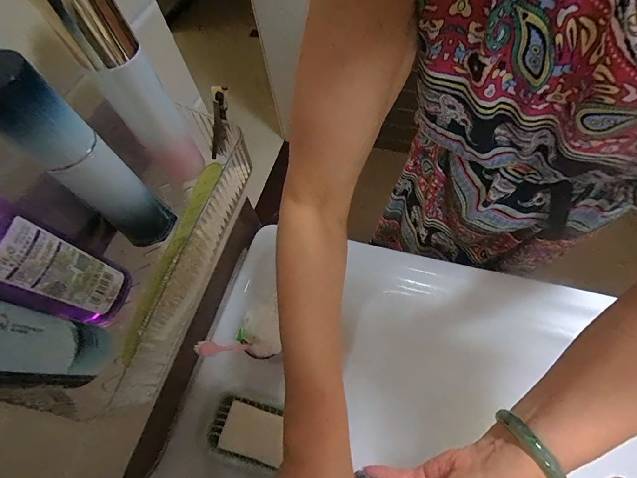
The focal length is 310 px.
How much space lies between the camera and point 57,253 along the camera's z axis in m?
0.192

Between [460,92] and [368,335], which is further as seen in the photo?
[368,335]

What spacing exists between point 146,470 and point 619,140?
0.608 meters

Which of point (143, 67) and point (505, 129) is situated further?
point (505, 129)

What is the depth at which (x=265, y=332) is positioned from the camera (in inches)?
16.33

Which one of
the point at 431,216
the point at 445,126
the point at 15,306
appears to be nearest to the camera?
the point at 15,306

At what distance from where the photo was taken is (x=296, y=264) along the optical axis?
1.002ft

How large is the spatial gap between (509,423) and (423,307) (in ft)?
0.870

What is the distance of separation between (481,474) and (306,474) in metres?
0.153

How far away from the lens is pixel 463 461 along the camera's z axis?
283 mm

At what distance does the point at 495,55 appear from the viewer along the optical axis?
0.697 feet

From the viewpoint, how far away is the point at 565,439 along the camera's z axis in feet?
0.834

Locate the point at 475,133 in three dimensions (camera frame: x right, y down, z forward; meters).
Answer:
(0.157, -0.105, 0.304)

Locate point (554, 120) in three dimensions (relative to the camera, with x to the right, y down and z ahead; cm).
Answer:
(19.4, -9.7, 25.1)

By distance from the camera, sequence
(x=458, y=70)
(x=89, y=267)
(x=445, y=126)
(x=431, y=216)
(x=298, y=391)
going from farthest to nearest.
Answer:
(x=431, y=216) > (x=445, y=126) > (x=298, y=391) > (x=458, y=70) > (x=89, y=267)

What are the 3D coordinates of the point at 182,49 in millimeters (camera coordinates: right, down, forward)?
(-146, -203, 327)

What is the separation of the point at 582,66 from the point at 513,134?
101 mm

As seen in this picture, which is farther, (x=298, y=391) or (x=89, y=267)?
(x=298, y=391)

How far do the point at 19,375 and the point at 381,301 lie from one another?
0.459 m

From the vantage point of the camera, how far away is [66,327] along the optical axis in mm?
204

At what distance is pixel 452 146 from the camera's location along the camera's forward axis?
1.193ft

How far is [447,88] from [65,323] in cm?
35.0

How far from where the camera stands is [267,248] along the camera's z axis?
571mm
